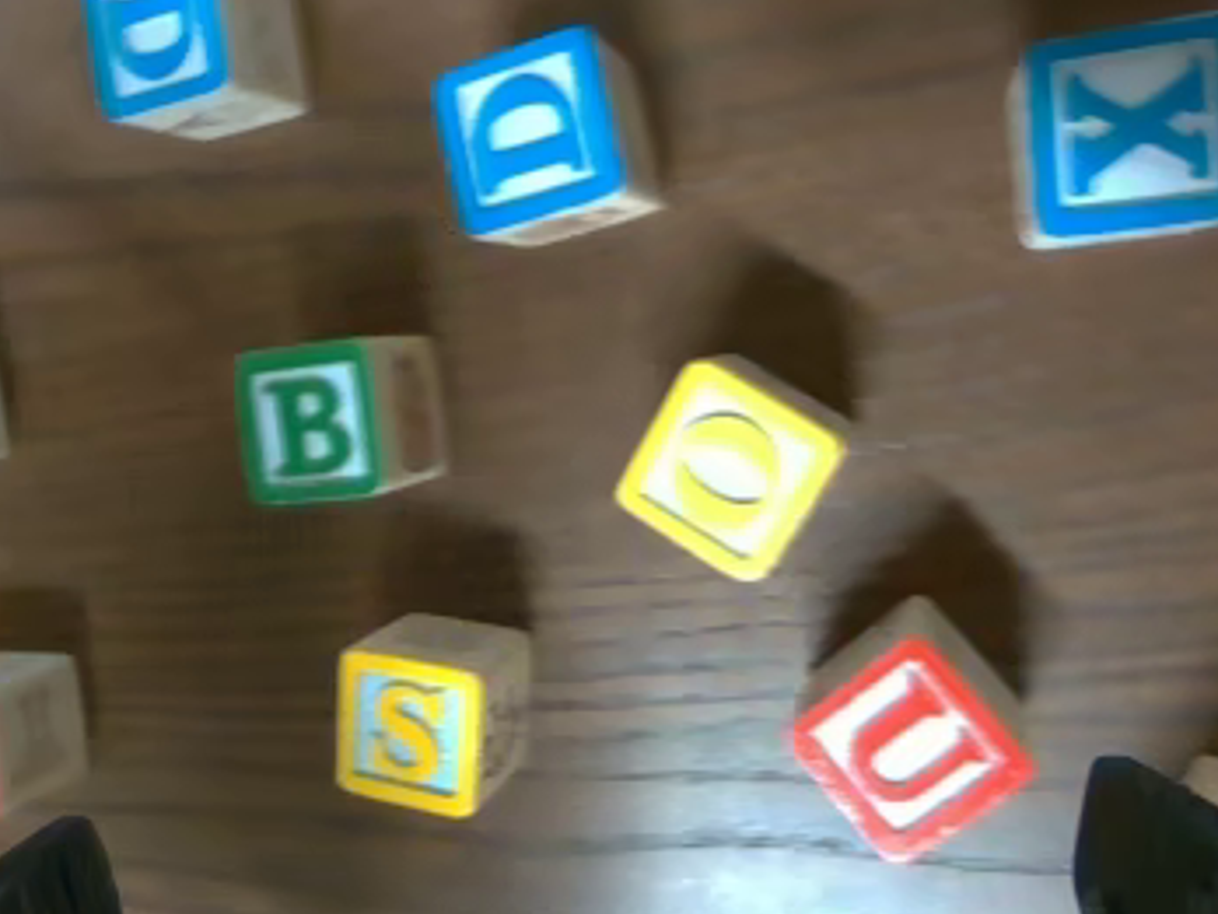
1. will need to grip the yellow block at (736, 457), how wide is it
Roughly 3.0 centimeters.
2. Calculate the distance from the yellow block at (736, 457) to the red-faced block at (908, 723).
I'd say 5.3 centimeters.
